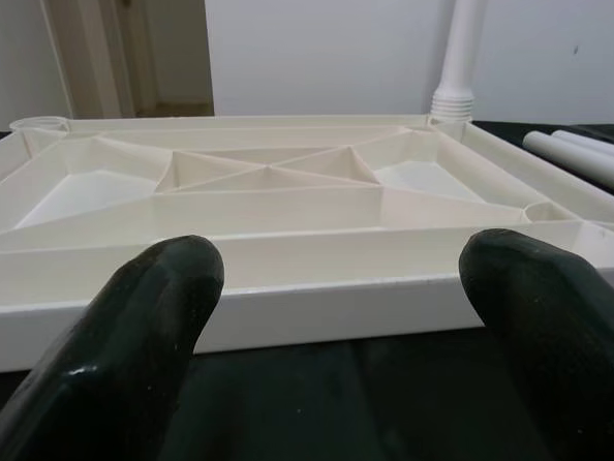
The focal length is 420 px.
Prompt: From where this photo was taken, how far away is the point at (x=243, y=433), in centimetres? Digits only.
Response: 15.6

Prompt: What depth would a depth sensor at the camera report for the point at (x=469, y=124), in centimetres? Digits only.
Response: 44.7

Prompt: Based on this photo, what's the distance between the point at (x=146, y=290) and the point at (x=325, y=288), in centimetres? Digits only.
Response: 11.4

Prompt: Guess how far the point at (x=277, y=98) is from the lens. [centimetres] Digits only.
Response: 56.1

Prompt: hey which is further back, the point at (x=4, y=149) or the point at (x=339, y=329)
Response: point at (x=4, y=149)

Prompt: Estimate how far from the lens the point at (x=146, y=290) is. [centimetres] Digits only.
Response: 6.9

